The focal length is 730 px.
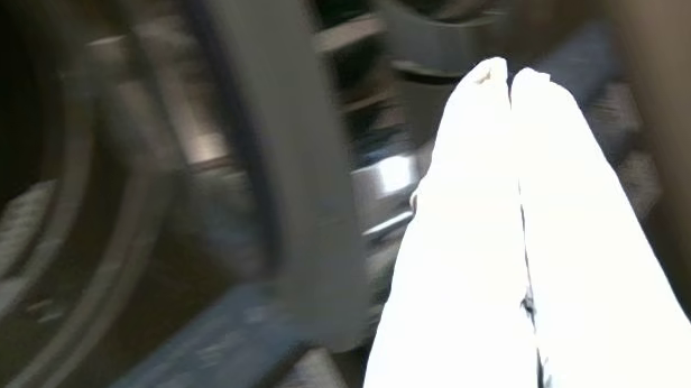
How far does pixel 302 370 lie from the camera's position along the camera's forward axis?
80.4 centimetres

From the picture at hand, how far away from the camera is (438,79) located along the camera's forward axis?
0.879 meters

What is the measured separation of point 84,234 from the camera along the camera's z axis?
2.270 ft

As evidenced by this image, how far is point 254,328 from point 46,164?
0.251 metres

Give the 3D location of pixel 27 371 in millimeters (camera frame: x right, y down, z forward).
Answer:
(-255, 143, 646)

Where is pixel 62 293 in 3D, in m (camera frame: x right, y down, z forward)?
(-0.238, 0.083, 0.669)

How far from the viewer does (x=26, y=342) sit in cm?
64.9

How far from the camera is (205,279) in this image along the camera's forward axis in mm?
737

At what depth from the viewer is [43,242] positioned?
670 mm

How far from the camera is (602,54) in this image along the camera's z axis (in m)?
1.093

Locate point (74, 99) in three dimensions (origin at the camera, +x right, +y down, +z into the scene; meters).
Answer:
(-0.233, -0.084, 0.672)

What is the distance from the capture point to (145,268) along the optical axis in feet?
2.330

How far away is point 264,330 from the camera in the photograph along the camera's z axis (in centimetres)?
77.2
